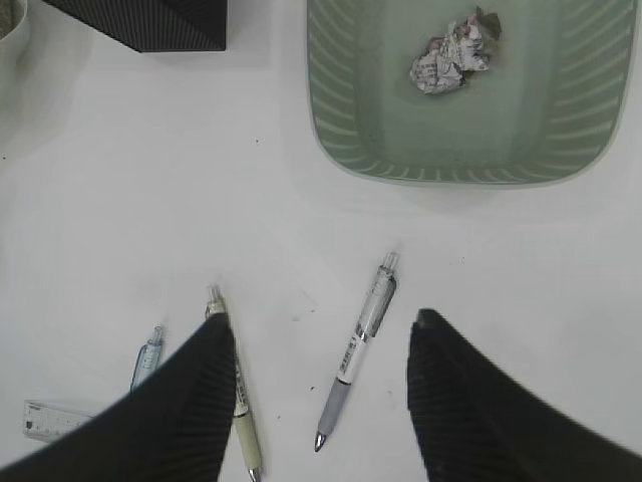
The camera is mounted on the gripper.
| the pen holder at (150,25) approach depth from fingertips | 23 cm |
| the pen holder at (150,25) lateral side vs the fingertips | Left |
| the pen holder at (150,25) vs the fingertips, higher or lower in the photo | Higher |
